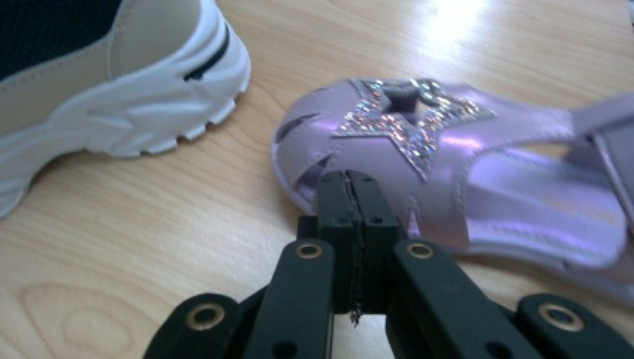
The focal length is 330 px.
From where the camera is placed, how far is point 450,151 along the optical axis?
0.377ft

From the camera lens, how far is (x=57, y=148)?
0.424ft

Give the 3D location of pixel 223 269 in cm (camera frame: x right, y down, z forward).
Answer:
(-3.5, 3.5, 12.3)

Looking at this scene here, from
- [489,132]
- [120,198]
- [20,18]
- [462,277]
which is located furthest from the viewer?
[120,198]

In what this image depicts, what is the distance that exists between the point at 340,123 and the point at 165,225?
0.269ft

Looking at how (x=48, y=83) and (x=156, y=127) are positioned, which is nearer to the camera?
(x=48, y=83)

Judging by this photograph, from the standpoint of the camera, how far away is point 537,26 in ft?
0.751

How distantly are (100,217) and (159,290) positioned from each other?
0.042m

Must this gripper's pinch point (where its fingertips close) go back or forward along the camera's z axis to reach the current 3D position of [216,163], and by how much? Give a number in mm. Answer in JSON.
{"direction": "forward", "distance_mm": 37}

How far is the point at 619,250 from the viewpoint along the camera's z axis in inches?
4.54

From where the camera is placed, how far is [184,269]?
12.3cm

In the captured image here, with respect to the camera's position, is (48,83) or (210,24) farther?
(210,24)

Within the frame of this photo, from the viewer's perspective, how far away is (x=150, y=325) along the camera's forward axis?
0.366 ft

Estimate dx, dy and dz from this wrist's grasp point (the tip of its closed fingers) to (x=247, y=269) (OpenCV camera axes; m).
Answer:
(-0.035, 0.028, 0.012)

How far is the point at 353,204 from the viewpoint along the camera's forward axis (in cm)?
8.9

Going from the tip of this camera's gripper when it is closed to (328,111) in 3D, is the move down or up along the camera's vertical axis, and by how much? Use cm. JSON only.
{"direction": "up", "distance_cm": 3.0}

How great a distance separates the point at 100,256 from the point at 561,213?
17.6cm

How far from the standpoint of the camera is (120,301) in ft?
0.377

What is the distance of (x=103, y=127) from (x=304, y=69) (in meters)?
0.106

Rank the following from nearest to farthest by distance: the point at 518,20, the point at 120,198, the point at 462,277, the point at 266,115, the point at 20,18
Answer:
the point at 462,277 < the point at 20,18 < the point at 120,198 < the point at 266,115 < the point at 518,20

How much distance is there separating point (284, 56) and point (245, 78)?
0.141 feet

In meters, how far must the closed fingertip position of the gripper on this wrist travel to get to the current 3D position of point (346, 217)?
0.032

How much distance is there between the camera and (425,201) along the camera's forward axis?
10.7 centimetres

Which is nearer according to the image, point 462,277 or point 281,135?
point 462,277

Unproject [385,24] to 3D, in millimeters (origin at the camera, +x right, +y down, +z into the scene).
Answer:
(46, -103, 216)

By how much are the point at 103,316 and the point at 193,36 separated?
0.362 feet

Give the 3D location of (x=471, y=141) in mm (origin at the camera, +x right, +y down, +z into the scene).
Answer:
(55, -13, 115)
